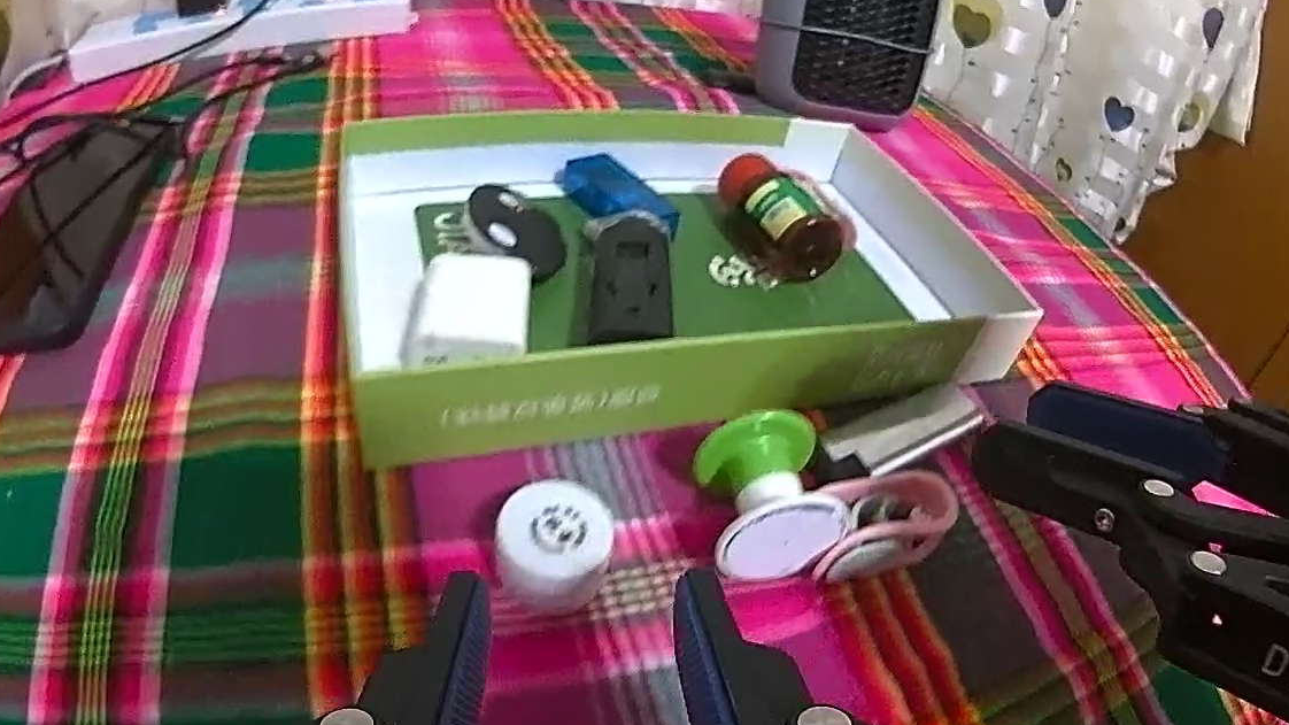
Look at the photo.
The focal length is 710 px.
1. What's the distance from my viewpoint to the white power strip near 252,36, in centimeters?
roughly 40.3 cm
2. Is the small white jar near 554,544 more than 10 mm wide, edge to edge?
yes
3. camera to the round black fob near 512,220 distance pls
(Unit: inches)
roughly 9.4 in
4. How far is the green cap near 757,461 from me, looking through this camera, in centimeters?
roughly 17.3 cm
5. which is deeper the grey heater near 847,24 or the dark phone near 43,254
the grey heater
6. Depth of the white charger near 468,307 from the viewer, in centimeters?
roughly 20.1 cm
